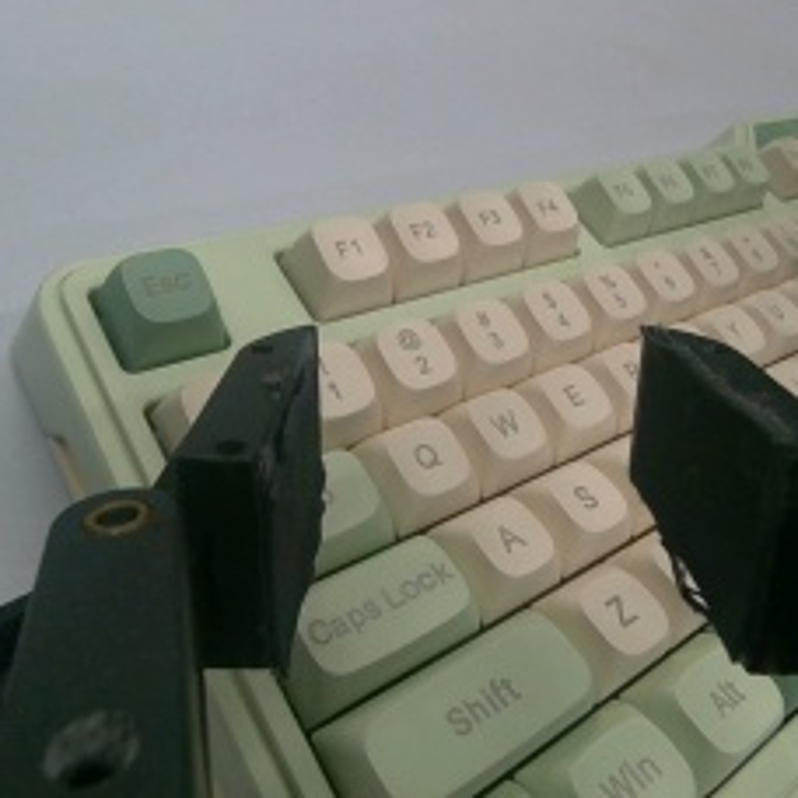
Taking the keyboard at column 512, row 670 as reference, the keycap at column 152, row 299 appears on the left side in the photo.
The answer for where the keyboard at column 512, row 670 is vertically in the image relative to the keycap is down.
